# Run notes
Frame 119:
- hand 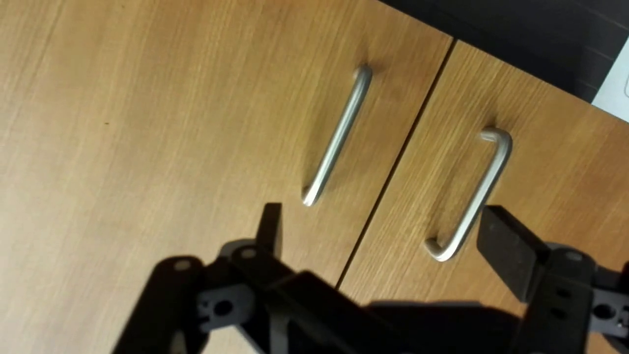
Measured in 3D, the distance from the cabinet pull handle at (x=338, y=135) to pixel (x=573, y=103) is 18.4 cm.
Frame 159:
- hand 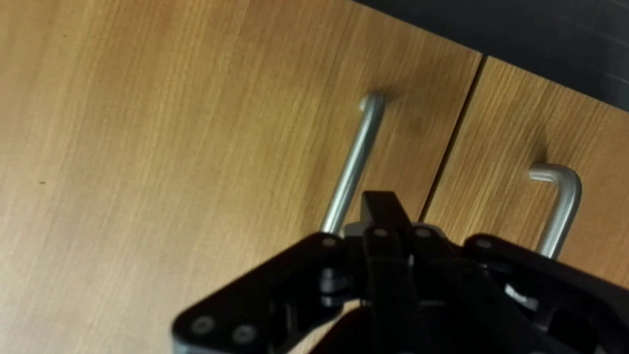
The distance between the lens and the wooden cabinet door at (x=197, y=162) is 19.9 cm.
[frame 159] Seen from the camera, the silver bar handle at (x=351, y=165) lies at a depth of 17.1 cm.
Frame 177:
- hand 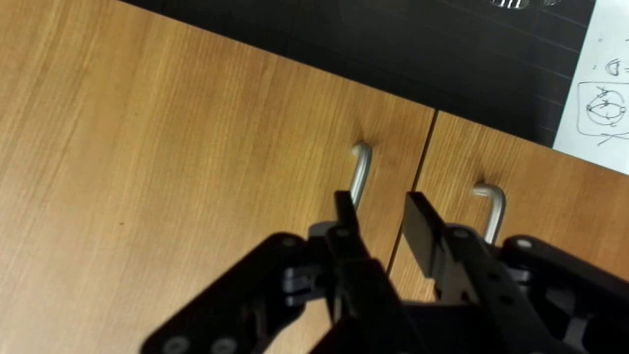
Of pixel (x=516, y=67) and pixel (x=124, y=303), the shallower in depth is pixel (x=124, y=303).
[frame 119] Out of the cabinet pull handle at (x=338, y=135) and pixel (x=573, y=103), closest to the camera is the cabinet pull handle at (x=338, y=135).
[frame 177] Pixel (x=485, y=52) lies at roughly 63.7 cm from the camera.
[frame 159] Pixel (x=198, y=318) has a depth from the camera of 8.6 cm.
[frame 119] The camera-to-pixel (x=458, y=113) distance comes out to 26.5 cm.
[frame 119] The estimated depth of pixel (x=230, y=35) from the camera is 24.7 cm.
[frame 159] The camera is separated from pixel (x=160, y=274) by 20.1 cm.
